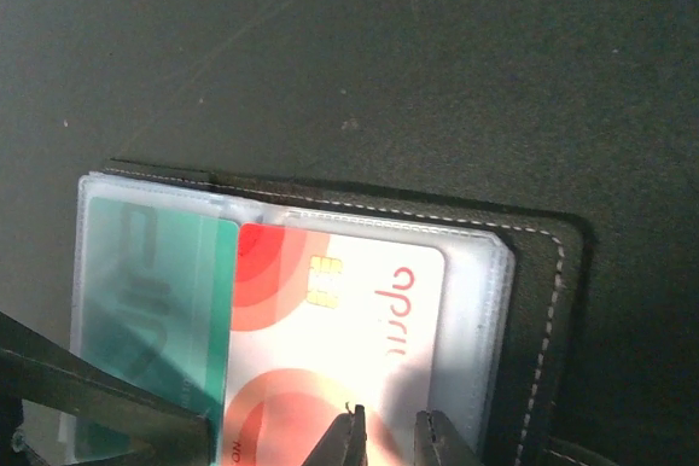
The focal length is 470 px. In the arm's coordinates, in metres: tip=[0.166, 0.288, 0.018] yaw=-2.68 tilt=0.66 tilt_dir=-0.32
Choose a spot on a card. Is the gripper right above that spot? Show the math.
Card: at (336, 313)
Going straight down, the gripper lands at: (395, 434)
Error right in the image ≈ -0.014 m
Error up in the image ≈ 0.025 m
Image right, in the arm's axes = (cos(yaw), sin(yaw)) = (cos(-2.68), sin(-2.68)) = (-0.895, -0.445)
Image up, in the arm's axes = (-sin(yaw), cos(yaw)) = (0.445, -0.895)
Move = error right × image right + error up × image up = -0.014 × (-0.895, -0.445) + 0.025 × (0.445, -0.895) = (0.024, -0.016) m
Target = tip + move = (0.166, 0.288) + (0.024, -0.016) = (0.190, 0.272) m
Distance to move = √(0.024² + (-0.016)²) = 0.029 m
Lined up (within 0.02 m)? 0.029 ≥ 0.02, so no
